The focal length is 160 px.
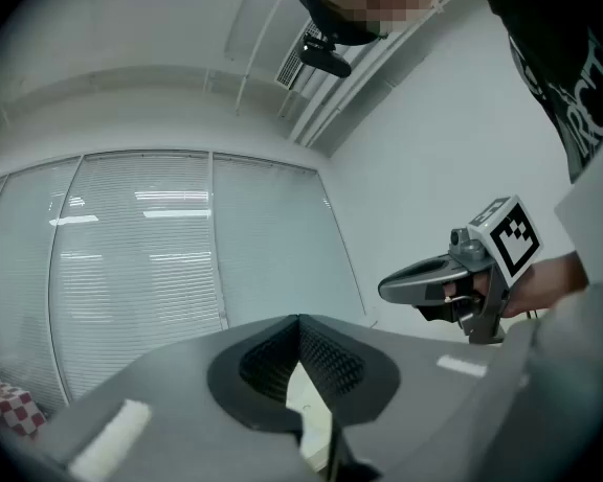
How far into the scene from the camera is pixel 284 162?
1398 mm

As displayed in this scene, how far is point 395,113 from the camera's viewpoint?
1.111 meters

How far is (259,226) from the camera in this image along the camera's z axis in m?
1.080

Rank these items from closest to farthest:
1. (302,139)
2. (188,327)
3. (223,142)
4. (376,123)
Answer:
(188,327) → (223,142) → (376,123) → (302,139)

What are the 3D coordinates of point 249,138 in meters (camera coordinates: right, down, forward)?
(-0.492, -0.976, 1.309)

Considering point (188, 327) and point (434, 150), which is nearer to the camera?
point (188, 327)

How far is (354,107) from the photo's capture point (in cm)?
148.2

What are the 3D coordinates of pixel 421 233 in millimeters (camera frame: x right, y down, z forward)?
(890, -56, 1007)

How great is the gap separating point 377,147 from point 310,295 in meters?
1.455

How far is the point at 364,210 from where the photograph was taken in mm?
1415

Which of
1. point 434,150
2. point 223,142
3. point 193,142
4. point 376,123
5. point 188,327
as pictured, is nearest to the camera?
point 188,327

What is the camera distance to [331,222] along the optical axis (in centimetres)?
147.7

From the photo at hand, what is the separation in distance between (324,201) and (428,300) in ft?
4.852

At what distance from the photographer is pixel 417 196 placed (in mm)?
1031

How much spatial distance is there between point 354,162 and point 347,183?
0.236 metres

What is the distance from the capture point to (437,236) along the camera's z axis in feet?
2.996

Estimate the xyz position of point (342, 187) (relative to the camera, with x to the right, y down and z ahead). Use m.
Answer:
(0.449, -0.583, 1.640)

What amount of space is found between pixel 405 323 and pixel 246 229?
140.8cm

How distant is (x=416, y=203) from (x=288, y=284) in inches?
44.50

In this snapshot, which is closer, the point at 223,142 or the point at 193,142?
the point at 193,142

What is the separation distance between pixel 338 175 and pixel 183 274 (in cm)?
170.7

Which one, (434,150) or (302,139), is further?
(302,139)

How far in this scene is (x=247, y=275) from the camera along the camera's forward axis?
924 mm
